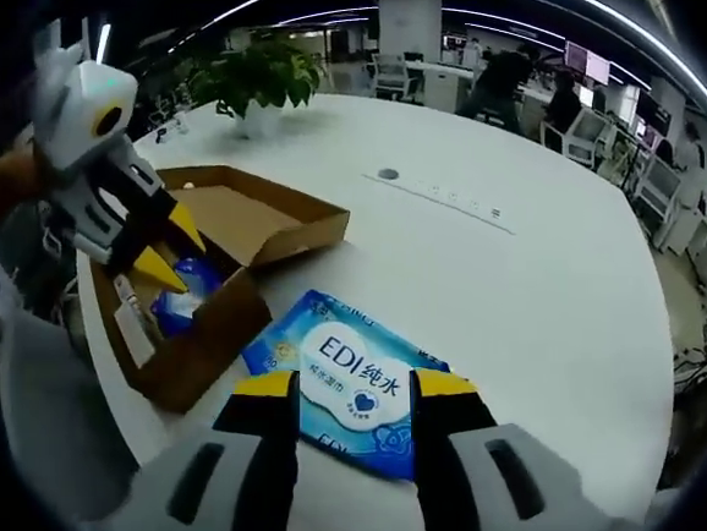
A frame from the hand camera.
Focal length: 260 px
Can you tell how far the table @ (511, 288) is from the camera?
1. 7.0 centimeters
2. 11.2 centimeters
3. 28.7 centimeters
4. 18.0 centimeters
3
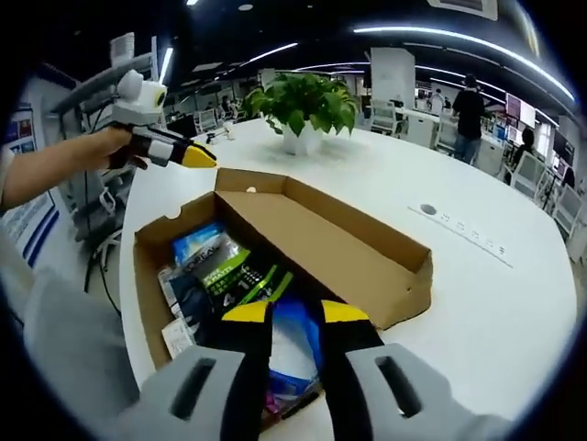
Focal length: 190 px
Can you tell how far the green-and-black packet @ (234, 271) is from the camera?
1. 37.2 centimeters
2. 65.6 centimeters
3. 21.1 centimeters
3
